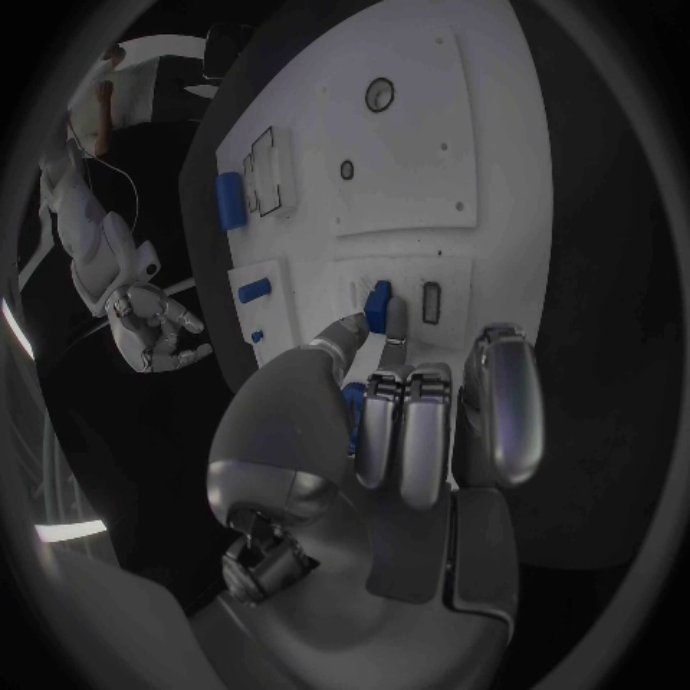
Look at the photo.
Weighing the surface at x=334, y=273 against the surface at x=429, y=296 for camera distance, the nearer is the surface at x=429, y=296.
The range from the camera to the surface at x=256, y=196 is seventeen centimetres.
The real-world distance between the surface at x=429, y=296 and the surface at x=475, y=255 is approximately four centimetres.
